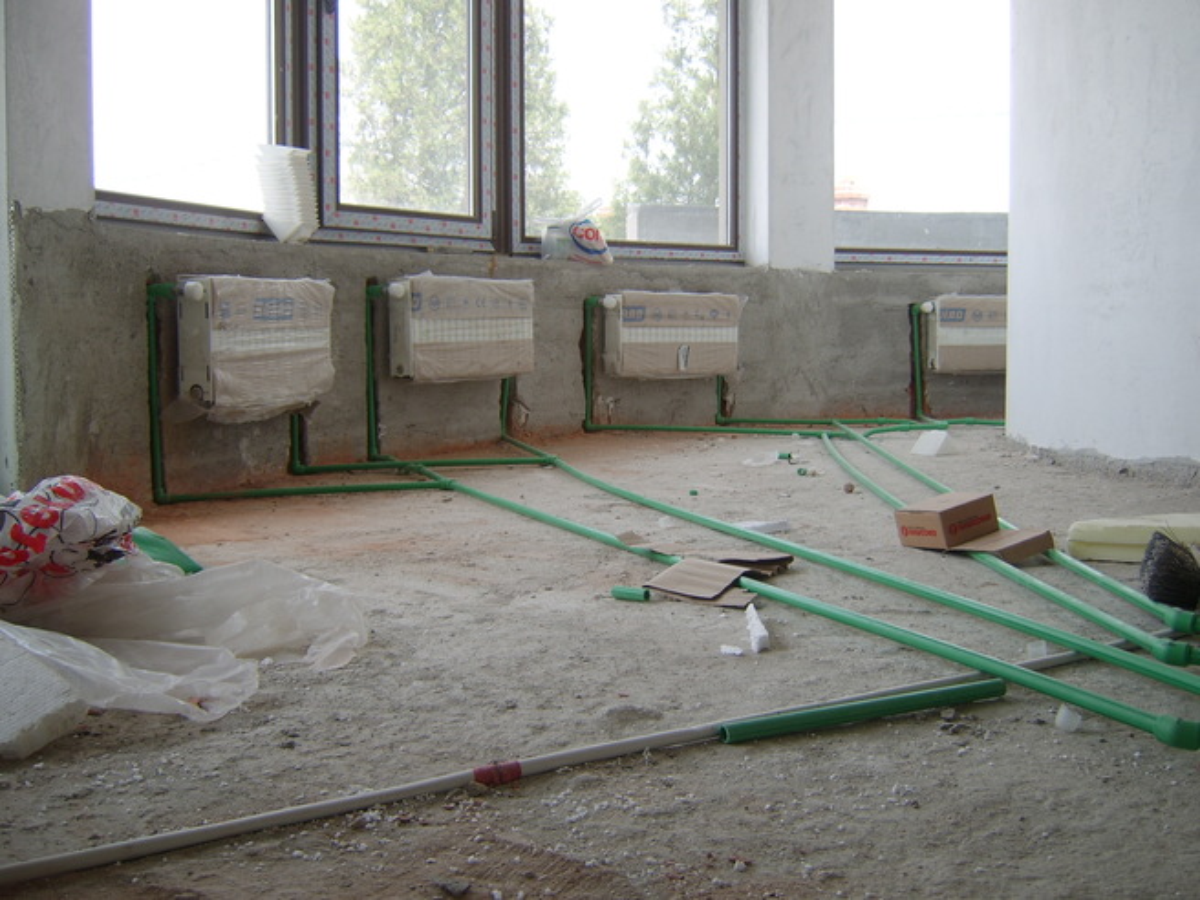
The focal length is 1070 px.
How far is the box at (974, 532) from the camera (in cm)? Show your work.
Opposite edges: (894, 513), (1053, 537)
Physical size ≈ 29.0 cm
Size in the image = √((1053 - 894)² + (537 - 513)²) = 161 px
Distance = focal length × physical size / size in the image = 1070 × 29.0 / 161 = 192.7 cm
